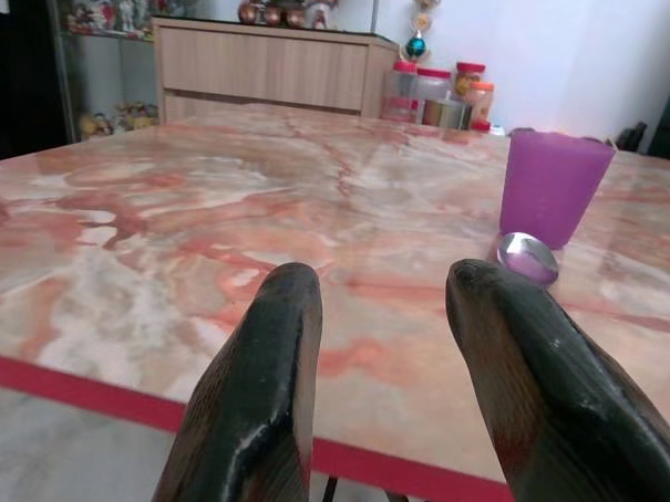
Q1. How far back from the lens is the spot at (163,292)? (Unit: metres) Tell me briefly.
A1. Approximately 0.231 metres.

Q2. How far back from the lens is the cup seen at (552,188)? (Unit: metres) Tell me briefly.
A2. Approximately 0.308 metres.

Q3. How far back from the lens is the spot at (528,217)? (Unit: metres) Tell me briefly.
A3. Approximately 0.325 metres.

